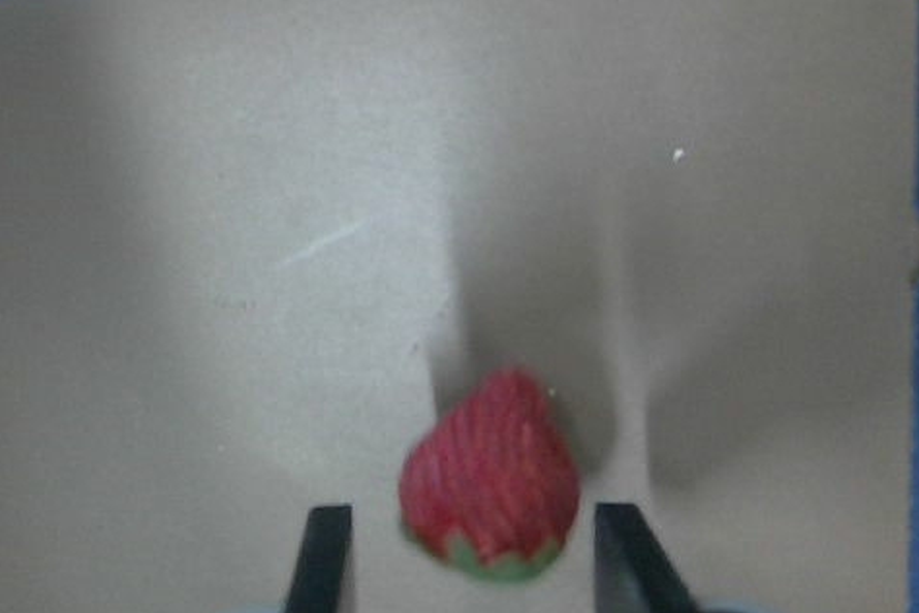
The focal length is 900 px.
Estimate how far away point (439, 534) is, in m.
0.14
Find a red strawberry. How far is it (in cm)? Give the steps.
Location: (489, 482)
Edge pixels: (438, 422), (562, 545)
Size in pixels = √((562 − 438)² + (545 − 422)²) = 175 px
Actual size ≈ 3.1 cm
Depth = focal length × actual size ÷ size in pixels = 900 × 3.1 ÷ 175 = 15.9 cm
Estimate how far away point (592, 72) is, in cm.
15.0
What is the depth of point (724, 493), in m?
0.16
